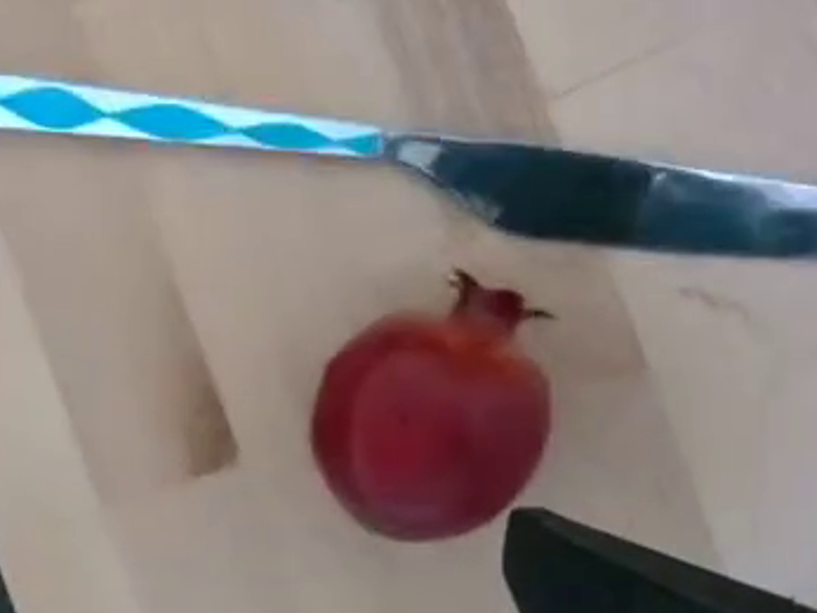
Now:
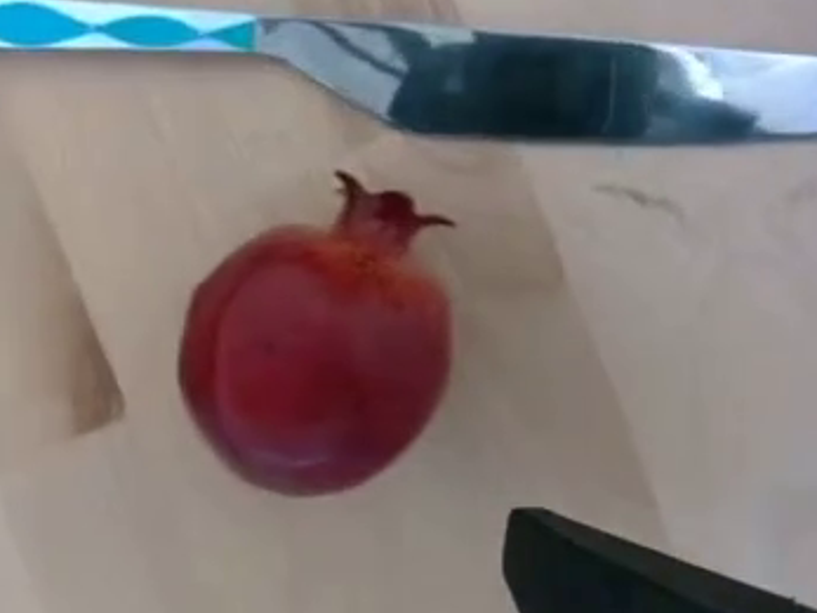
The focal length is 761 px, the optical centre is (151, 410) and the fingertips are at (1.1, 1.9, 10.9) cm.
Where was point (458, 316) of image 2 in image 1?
[556, 394]
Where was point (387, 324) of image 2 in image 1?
[498, 400]
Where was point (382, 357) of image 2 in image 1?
[493, 427]
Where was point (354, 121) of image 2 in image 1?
[463, 223]
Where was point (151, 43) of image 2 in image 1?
[285, 146]
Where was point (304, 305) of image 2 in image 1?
[429, 383]
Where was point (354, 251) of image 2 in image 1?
[470, 337]
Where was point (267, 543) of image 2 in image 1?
[369, 581]
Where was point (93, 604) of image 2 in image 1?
out of view
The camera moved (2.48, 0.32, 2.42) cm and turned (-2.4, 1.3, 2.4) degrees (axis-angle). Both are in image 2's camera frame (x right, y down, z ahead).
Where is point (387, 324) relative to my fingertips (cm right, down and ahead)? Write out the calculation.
Same point in image 1: (498, 400)
Lens distortion: small
With the camera's turn undone = (498, 400) rotated by (2.4, -1.3, -2.4) degrees = (477, 354)
Parallax in x = 477 − 387 = 90 px
Pixels from centre = 477 − 151 = 326 px
Depth = (focal length × move right − pixels from centre × move ahead) ÷ parallax = (761 × 2.48 − 326 × 2.42) ÷ 90 = (1887.28 − 788.92) ÷ 90 = 1098.36 ÷ 90 = 12.2 cm
Right of the camera = (x − centre x) × depth ÷ focal length = (387 − 151) × 12.2 ÷ 761 = 3.8 cm
Down from the camera = (y − centre y) × depth ÷ focal length = (324 − 410) × 12.2 ÷ 761 = -1.4 cm
Offset = (right, down, depth) − fingertips = (3.8, -1.4, 12.2) − (1.1, 1.9, 10.9) = (2.7, -3.3, 1.3) cm
Between the fingers? no
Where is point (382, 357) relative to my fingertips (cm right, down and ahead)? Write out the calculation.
Same point in image 1: (493, 427)
Lens distortion: small
With the camera's turn undone = (493, 427) rotated by (2.4, -1.3, -2.4) degrees = (472, 381)
Parallax in x = 472 − 382 = 90 px
Pixels from centre = 472 − 151 = 321 px
Depth = (focal length × move right − pixels from centre × move ahead) ÷ parallax = (761 × 2.48 − 321 × 2.42) ÷ 90 = (1887.28 − 776.82) ÷ 90 = 1110.46 ÷ 90 = 12.3 cm
Right of the camera = (x − centre x) × depth ÷ focal length = (382 − 151) × 12.3 ÷ 761 = 3.7 cm
Down from the camera = (y − centre y) × depth ÷ focal length = (357 − 410) × 12.3 ÷ 761 = -0.9 cm
Offset = (right, down, depth) − fingertips = (3.7, -0.9, 12.3) − (1.1, 1.9, 10.9) = (2.6, -2.8, 1.4) cm
Between the fingers? no
